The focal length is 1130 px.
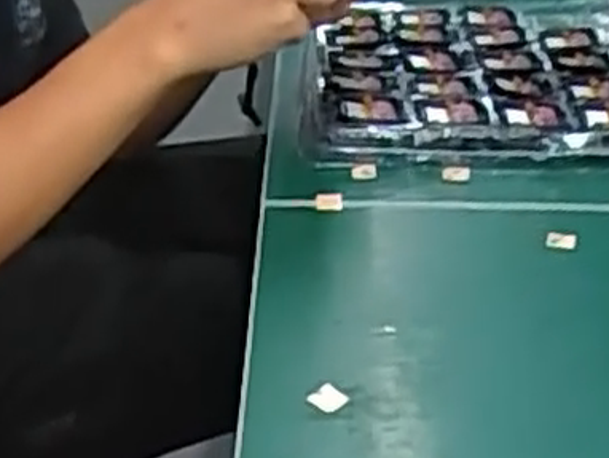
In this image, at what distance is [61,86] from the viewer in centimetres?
65.0

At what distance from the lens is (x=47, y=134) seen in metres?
0.640

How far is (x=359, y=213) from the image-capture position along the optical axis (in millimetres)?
705

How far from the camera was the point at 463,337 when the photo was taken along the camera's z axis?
1.892ft

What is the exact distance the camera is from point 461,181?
2.416ft

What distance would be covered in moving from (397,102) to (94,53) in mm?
226

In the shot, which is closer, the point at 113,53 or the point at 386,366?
the point at 386,366

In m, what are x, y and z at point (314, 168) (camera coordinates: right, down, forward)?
(0.007, -0.040, 0.737)

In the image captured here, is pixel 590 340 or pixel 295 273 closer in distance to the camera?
pixel 590 340

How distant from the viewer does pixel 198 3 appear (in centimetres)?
68.0

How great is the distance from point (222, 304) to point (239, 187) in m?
0.158

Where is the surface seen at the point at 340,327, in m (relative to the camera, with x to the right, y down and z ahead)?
(0.019, 0.052, 0.592)

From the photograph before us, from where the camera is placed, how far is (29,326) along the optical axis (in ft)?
2.834

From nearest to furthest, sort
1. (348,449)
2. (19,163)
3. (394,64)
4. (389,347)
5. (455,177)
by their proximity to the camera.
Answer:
(348,449) < (389,347) < (19,163) < (455,177) < (394,64)

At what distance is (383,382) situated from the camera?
0.544 m

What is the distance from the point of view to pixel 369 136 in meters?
0.748

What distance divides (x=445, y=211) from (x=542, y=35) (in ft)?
0.846

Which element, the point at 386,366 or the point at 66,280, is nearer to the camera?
the point at 386,366

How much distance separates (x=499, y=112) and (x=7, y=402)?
0.433 m

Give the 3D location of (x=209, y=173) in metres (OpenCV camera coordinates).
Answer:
(-0.086, -0.050, 1.020)

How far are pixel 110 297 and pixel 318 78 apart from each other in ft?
0.774

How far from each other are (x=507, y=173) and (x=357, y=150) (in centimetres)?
9.8

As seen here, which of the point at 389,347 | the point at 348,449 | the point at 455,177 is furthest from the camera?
the point at 455,177
